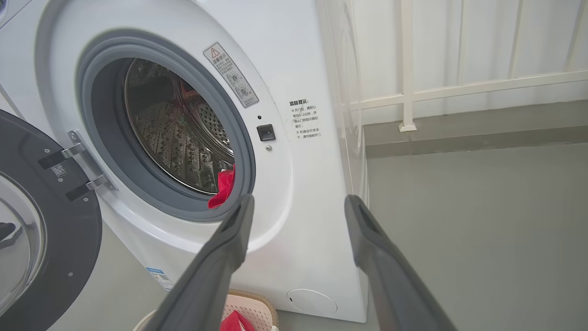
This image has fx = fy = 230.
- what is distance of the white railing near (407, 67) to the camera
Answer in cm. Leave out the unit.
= 86.8
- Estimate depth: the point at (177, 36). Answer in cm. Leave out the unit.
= 26.6
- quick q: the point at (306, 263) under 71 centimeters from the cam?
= Yes
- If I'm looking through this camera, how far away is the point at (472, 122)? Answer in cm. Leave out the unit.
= 93.2
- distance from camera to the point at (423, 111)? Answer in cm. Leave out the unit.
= 102.2
